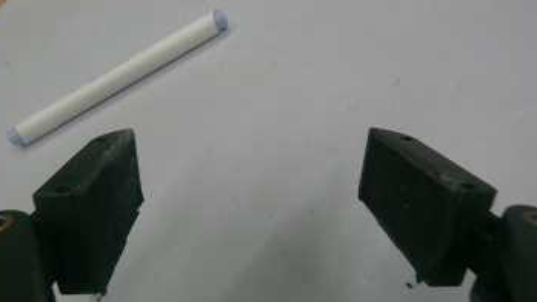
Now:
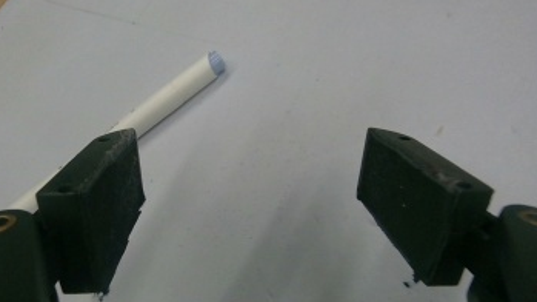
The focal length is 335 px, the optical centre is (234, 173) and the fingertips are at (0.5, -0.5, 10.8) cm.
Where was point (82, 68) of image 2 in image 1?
[104, 20]
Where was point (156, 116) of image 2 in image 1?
[161, 58]
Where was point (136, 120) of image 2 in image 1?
[143, 59]
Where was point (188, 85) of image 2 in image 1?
[193, 35]
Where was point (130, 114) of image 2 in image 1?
[139, 53]
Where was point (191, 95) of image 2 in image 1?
[195, 46]
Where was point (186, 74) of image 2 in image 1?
[194, 25]
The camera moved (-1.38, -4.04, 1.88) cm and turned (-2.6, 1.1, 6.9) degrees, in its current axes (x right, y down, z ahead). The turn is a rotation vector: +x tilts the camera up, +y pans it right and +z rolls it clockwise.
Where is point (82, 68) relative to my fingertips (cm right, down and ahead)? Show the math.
In image 1: (104, 20)
Lens distortion: small
With the camera's turn undone = (104, 20) rotated by (2.6, -1.1, -6.9) degrees = (75, 18)
Parallax in y = 18 − 68 = -50 px
Pixels from centre = 18 − 173 = -155 px
Depth = (focal length × move down − pixels from centre × move ahead) / parallax = (335 × (-4.04) − (-155) × 1.88) / (-50) = (-1353.4 − (-291.4)) / (-50) = -1062 / (-50) = 21.2 cm
Right of the camera = (x − centre x) × depth / focal length = (82 − 234) × 21.2 / 335 = -9.6 cm
Down from the camera = (y − centre y) × depth / focal length = (68 − 173) × 21.2 / 335 = -6.6 cm
From the fingertips = (right, down, depth) − fingertips = (-9.6, -6.6, 21.2) − (0.5, -0.5, 10.8) = (-10.1, -6.1, 10.4) cm
Between the fingers? no
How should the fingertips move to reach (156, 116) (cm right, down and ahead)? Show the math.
In image 1: (161, 58)
Lens distortion: small
With the camera's turn undone = (161, 58) rotated by (2.6, -1.1, -6.9) degrees = (138, 50)
Parallax in y = 50 − 116 = -66 px
Pixels from centre = 50 − 173 = -123 px
Depth = (focal length × move down − pixels from centre × move ahead) / parallax = (335 × (-4.04) − (-123) × 1.88) / (-66) = (-1353.4 − (-231.24)) / (-66) = -1122.16 / (-66) = 17.0 cm
Right of the camera = (x − centre x) × depth / focal length = (156 − 234) × 17.0 / 335 = -4.0 cm
Down from the camera = (y − centre y) × depth / focal length = (116 − 173) × 17.0 / 335 = -2.9 cm
From the fingertips = (right, down, depth) − fingertips = (-4.0, -2.9, 17.0) − (0.5, -0.5, 10.8) = (-4.5, -2.4, 6.2) cm
Between the fingers? no
